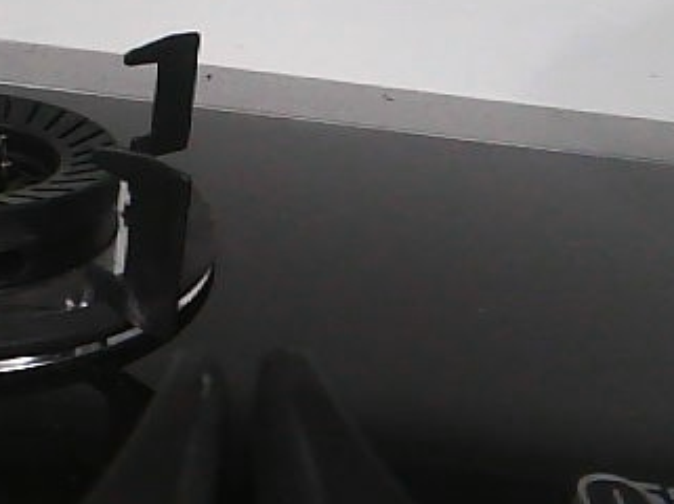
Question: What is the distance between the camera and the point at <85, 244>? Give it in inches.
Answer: 12.5

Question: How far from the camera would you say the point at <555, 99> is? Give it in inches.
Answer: 24.5

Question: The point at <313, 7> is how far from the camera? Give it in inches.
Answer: 22.9

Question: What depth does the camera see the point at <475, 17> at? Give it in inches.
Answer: 23.4

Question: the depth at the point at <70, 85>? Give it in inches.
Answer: 20.7

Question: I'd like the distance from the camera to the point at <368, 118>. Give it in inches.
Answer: 21.6

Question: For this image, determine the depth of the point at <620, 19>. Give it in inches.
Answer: 23.7

